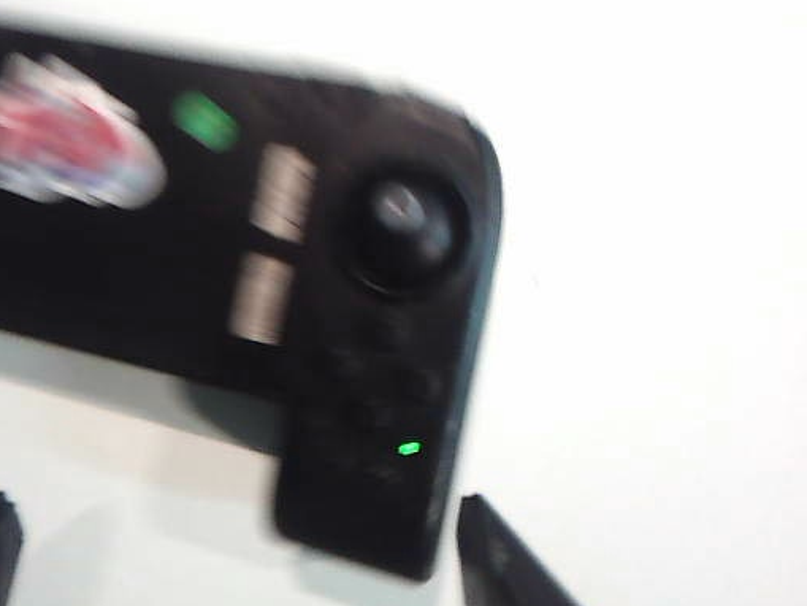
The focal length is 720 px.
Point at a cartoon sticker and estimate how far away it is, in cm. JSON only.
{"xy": [48, 138], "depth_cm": 19.4}
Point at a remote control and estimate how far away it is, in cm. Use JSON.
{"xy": [273, 235], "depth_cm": 17.9}
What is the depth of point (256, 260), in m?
0.18
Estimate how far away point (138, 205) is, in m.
0.19
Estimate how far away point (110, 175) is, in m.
0.19
